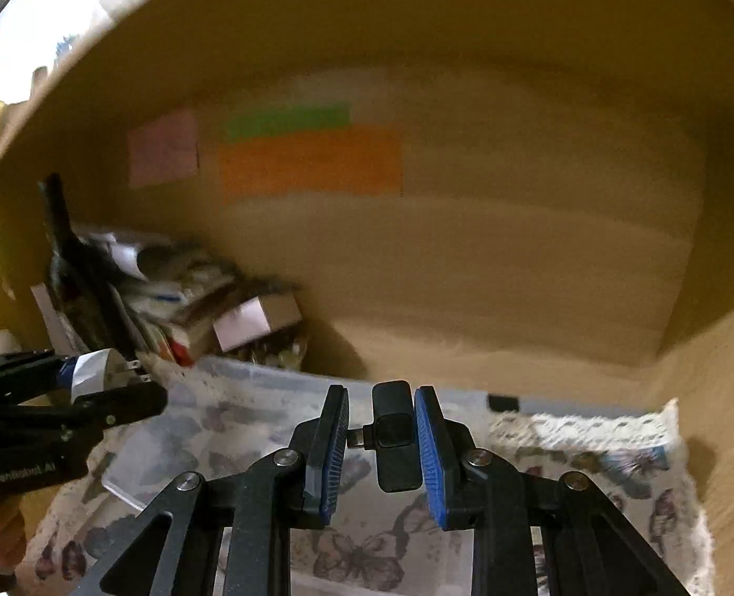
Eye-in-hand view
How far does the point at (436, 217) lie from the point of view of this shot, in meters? 0.296 meters
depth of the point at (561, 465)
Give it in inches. 8.9 inches
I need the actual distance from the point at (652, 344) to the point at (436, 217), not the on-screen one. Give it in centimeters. 30.4 centimeters
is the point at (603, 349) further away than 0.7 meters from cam no
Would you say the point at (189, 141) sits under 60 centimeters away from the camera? yes
